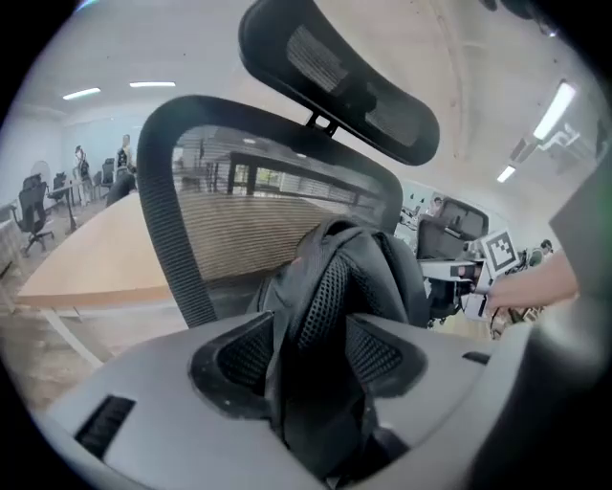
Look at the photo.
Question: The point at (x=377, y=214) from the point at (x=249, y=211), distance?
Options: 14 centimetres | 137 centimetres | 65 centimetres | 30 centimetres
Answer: 30 centimetres

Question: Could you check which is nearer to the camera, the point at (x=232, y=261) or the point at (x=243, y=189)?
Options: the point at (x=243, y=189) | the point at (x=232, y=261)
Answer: the point at (x=243, y=189)

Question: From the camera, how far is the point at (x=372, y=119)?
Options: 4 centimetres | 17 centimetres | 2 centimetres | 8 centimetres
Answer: 17 centimetres

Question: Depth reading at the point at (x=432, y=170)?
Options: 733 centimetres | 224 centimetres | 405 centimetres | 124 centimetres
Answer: 405 centimetres

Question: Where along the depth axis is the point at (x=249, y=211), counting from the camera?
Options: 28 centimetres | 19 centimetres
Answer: 19 centimetres

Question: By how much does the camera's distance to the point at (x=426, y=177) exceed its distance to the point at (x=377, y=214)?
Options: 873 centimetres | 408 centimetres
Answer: 408 centimetres

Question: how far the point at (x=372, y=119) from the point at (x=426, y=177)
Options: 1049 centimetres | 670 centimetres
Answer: 670 centimetres

